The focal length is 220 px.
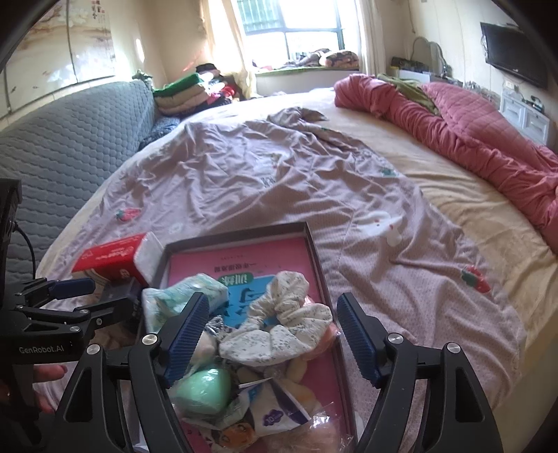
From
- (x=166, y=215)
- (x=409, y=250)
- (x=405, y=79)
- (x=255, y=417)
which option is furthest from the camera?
(x=405, y=79)

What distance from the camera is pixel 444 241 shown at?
261 mm

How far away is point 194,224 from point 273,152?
0.330 metres

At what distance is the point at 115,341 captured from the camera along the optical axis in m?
0.203

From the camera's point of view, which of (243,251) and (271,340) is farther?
(243,251)

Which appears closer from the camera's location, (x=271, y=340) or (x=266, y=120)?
(x=271, y=340)

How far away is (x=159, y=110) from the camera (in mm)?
1417

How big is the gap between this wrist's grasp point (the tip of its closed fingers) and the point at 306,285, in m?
0.086

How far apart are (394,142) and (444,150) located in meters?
0.174

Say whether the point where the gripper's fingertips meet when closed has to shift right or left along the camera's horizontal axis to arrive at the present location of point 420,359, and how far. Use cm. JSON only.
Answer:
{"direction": "right", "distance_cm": 5.7}

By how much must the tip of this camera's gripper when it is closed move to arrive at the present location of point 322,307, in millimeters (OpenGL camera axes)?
(40, -24, -50)

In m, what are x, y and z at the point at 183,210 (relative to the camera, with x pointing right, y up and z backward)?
(-0.207, 0.063, -0.452)

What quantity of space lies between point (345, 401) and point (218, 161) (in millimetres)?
622

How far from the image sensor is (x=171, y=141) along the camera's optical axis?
0.663 metres

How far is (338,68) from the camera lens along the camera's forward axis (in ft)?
6.886

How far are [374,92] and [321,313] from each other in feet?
3.067

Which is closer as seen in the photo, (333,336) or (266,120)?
(333,336)

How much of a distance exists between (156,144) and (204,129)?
1.787 ft

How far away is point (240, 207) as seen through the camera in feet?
1.263

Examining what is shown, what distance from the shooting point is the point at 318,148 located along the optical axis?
0.544 metres

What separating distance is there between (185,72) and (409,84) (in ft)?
8.173

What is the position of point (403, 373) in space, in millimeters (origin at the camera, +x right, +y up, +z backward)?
(44, -46, -53)

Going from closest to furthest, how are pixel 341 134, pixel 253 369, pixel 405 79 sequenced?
pixel 253 369, pixel 341 134, pixel 405 79

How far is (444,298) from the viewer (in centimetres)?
20.2

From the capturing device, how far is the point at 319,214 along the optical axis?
0.351m

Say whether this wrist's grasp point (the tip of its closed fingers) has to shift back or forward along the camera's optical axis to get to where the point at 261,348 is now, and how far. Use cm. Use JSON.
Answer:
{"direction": "forward", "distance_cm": 2.0}

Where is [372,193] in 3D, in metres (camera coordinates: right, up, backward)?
(0.189, 0.088, -0.382)
